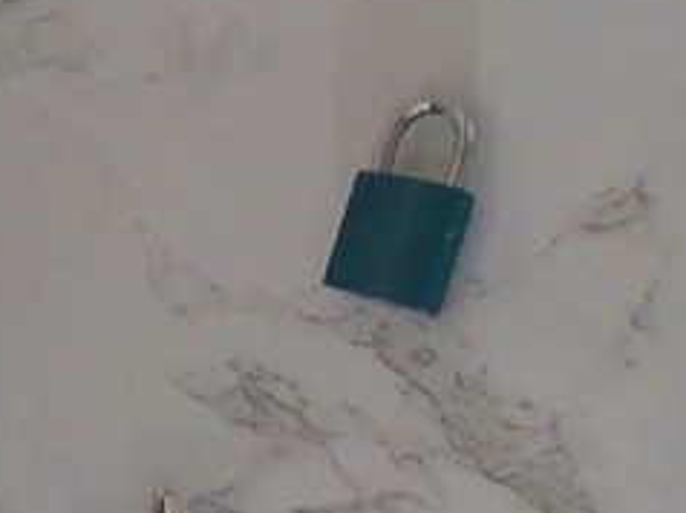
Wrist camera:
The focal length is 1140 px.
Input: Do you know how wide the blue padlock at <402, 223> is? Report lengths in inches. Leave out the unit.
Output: 0.9
